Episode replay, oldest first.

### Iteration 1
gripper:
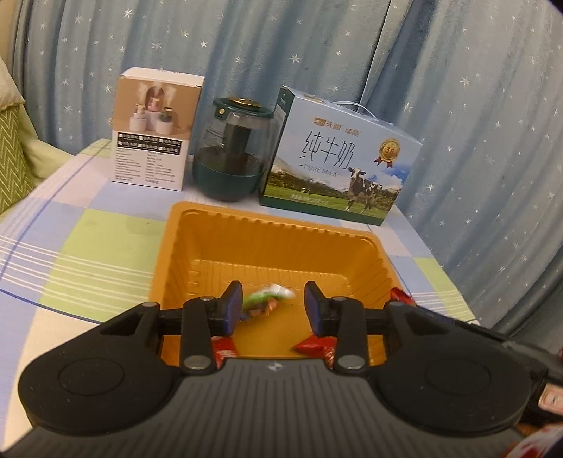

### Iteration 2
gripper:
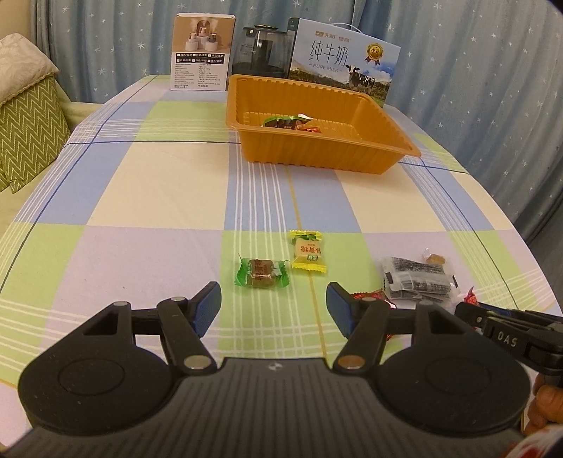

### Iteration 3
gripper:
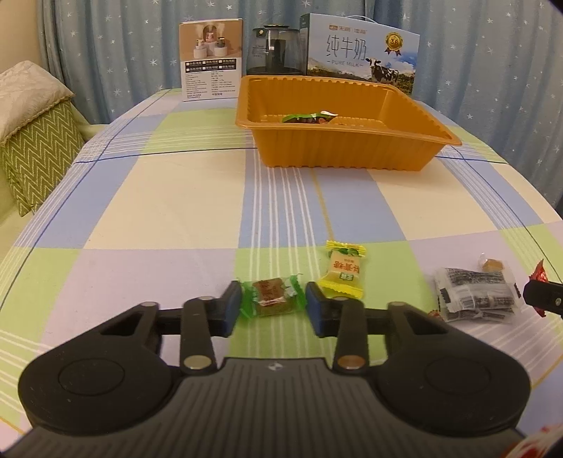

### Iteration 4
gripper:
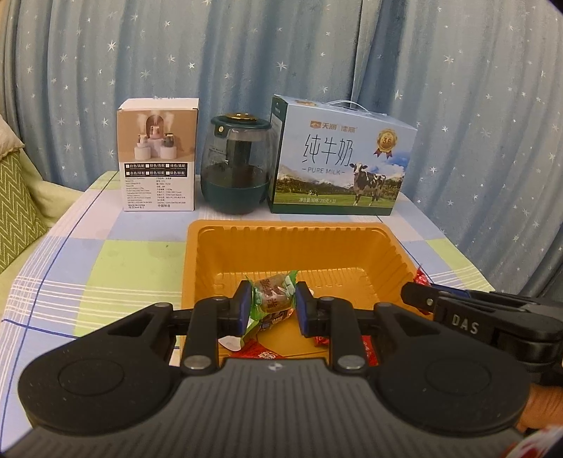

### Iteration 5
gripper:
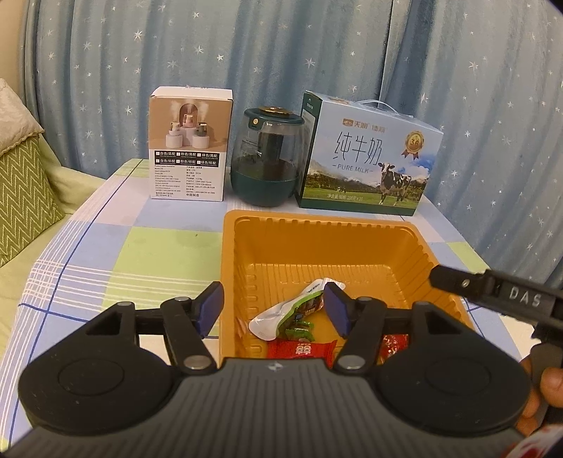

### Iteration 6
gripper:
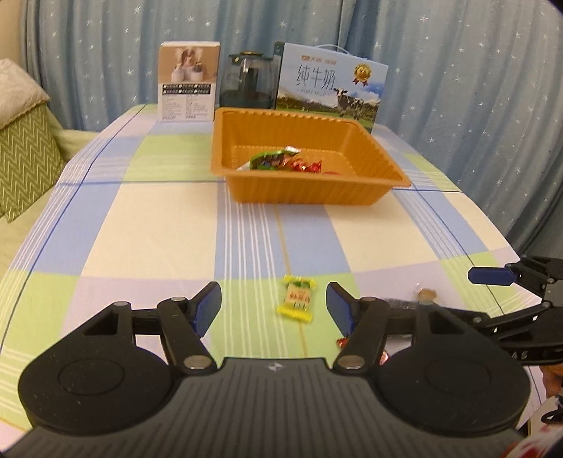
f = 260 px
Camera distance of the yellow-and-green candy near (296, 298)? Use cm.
Roughly 23.2 centimetres
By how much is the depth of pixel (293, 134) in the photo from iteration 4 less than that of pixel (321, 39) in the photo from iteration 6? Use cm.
20.1 centimetres
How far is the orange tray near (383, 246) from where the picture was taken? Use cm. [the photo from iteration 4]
Roughly 34.6 centimetres
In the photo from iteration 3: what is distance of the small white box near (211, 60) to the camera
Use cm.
Roughly 46.8 centimetres
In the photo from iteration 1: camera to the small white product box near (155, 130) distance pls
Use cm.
Roughly 36.1 centimetres
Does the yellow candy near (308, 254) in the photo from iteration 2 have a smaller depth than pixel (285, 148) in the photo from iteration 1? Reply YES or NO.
YES
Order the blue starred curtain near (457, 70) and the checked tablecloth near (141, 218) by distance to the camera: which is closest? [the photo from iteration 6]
The checked tablecloth
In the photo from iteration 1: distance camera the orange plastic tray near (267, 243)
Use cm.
Roughly 32.1 centimetres
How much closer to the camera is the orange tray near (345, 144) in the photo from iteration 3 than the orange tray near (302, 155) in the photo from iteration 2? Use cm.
6.4 centimetres
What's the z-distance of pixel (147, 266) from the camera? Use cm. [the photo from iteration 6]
Roughly 24.6 centimetres
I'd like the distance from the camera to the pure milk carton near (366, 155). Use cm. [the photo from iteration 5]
Roughly 44.6 centimetres
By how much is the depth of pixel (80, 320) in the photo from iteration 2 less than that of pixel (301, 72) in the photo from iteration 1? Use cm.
46.6 centimetres
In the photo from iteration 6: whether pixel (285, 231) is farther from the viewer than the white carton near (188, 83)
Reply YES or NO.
NO
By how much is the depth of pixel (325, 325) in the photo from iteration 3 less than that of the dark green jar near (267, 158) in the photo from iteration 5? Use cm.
32.6 centimetres
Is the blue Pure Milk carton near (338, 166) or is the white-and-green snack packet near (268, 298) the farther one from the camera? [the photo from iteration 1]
The blue Pure Milk carton
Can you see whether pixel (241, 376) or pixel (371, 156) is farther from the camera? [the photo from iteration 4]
Pixel (371, 156)
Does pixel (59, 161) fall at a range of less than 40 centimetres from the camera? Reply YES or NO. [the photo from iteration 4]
NO
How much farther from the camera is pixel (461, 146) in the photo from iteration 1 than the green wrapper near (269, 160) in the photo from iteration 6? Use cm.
20.3 centimetres
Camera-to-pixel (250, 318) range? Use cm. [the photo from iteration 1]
Roughly 26.4 centimetres
